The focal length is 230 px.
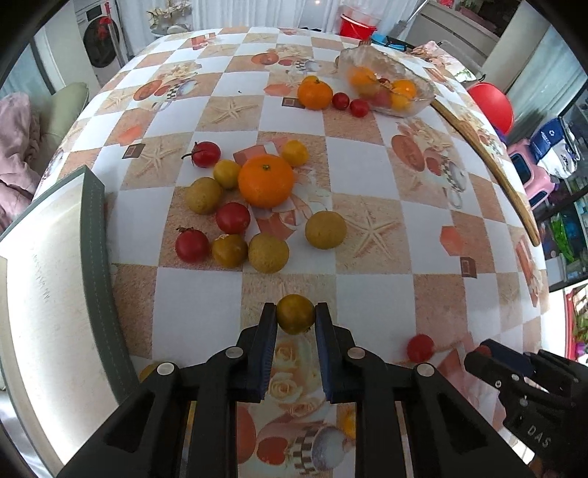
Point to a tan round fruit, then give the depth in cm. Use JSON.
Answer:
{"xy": [203, 195], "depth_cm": 13.9}

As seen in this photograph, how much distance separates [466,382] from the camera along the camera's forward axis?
135 mm

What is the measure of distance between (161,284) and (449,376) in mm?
236

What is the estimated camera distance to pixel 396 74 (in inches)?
8.79

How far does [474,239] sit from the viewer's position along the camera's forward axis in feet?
0.597

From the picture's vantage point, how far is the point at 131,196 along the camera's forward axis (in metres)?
0.152

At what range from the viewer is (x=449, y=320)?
152mm

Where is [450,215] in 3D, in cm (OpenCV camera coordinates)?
(15.2, -3.6, 18.6)

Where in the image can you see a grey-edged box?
(92, 235)

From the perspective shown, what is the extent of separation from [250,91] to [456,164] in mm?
262

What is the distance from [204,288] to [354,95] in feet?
0.837

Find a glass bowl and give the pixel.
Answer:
(382,70)

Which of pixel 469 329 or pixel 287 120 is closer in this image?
pixel 469 329

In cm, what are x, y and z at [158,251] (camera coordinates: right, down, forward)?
(-9.9, 0.0, 14.2)

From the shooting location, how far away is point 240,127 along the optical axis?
187mm

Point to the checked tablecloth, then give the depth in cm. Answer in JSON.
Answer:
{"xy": [367, 176], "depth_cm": 18.5}

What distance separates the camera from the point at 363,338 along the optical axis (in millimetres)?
142

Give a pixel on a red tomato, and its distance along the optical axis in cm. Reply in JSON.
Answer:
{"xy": [233, 217], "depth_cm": 14.0}

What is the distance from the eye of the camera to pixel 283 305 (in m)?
0.114

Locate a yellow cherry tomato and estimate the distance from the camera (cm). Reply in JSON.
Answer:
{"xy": [296, 313], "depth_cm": 11.1}

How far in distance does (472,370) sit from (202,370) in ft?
0.578

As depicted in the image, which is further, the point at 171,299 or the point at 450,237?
the point at 450,237

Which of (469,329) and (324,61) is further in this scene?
(324,61)
